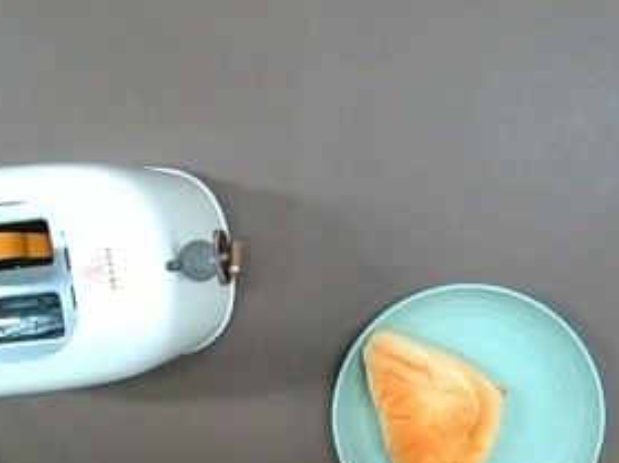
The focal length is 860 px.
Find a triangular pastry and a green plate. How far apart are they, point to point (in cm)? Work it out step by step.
Triangular pastry: at (440, 413), depth ≈ 60.0 cm
Green plate: at (513, 337), depth ≈ 63.4 cm
Difference across the image ≈ 7.6 cm
Depth difference = 63.4 - 60.0 = 3.4 cm
Distance = √(difference across the image² + depth difference²) = √(7.6² + 3.4²) = 8.3 cm
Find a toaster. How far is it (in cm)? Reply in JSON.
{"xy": [52, 275], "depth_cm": 48.2}
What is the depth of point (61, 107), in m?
0.625
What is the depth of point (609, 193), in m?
0.625
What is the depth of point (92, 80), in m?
0.622
